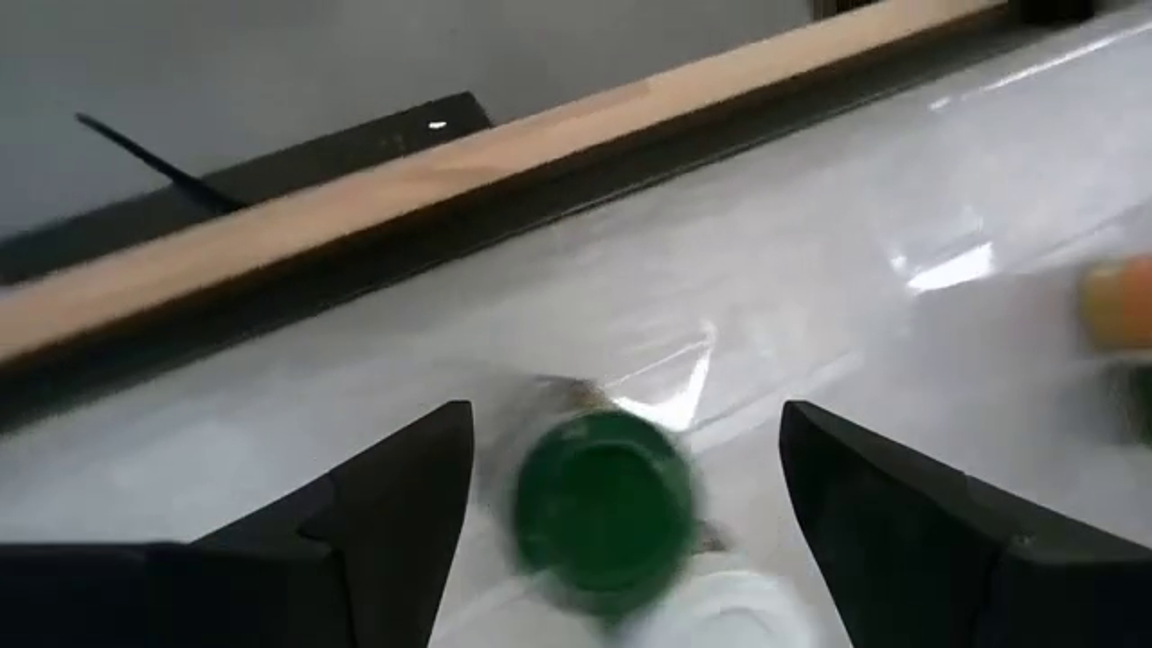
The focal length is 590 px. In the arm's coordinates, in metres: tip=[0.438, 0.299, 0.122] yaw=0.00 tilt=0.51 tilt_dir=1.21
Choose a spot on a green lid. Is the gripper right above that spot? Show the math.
Green lid: at (602, 504)
Where the gripper would land: (612, 427)
Gap right in the picture ≈ -0.002 m
Gap up in the picture ≈ -0.017 m
Picture right, in the arm's axes = (cos(yaw), sin(yaw)) = (cos(0.00), sin(0.00)) = (1.000, 0.000)
Picture up, in the arm's axes = (-sin(yaw), cos(yaw)) = (0.000, 1.000)
Move = gap right · picture right + gap up · picture up = -0.002 · (1.000, 0.000) + (-0.017) · (0.000, 1.000) = (-0.002, -0.017) m
Target = tip + move = (0.438, 0.299) + (-0.002, -0.017) = (0.436, 0.282) m
Distance to move = √((-0.002)² + (-0.017)²) = 0.017 m
Lined up (within 0.02 m)? 0.017 < 0.02, so yes
